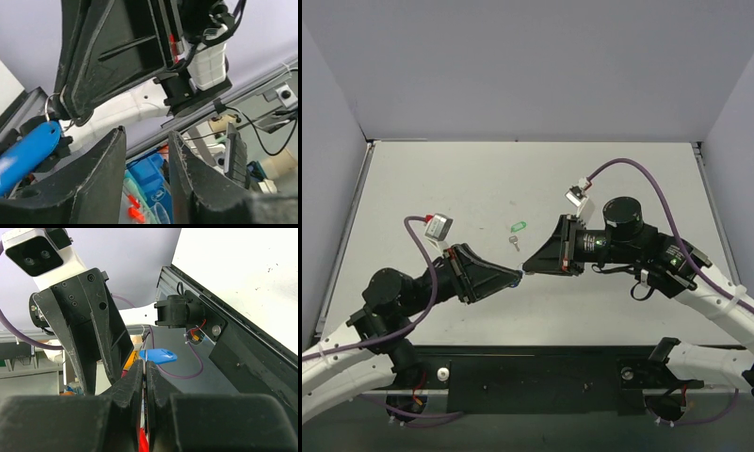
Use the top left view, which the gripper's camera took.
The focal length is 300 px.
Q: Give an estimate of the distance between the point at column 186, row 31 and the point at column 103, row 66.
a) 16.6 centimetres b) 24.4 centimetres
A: a)
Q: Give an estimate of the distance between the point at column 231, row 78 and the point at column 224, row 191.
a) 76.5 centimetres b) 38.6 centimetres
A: a)
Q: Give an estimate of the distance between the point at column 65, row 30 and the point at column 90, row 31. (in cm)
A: 2.1 centimetres
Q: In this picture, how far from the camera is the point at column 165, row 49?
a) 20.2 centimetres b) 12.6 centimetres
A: a)
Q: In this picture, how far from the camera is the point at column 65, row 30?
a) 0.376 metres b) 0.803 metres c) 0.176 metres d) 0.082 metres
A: c)
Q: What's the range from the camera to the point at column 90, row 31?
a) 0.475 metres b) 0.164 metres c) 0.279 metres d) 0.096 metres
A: b)
